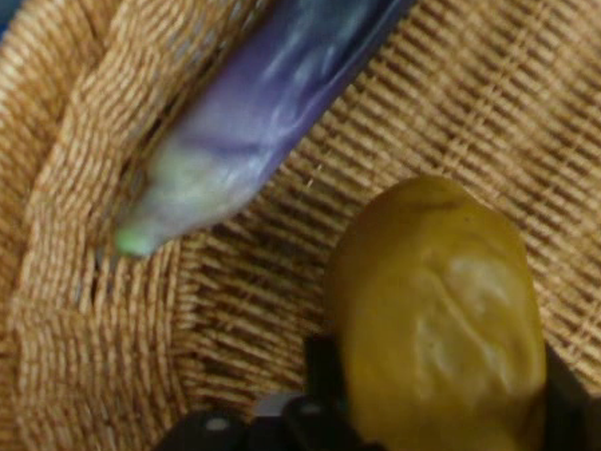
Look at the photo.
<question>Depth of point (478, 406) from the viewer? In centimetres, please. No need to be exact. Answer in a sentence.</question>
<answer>The estimated depth of point (478, 406) from the camera is 15 centimetres.</answer>
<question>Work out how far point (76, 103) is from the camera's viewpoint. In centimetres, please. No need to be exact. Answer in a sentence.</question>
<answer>Point (76, 103) appears at a camera distance of 21 centimetres.</answer>
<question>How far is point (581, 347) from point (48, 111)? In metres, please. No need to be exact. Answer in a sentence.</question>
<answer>From point (581, 347) to point (48, 111) it is 0.17 metres.</answer>
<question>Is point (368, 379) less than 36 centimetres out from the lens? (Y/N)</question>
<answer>Y</answer>
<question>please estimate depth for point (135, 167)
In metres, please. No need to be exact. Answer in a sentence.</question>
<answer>Point (135, 167) has a depth from the camera of 0.23 metres.</answer>
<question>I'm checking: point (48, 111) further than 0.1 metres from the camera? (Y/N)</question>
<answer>Y</answer>
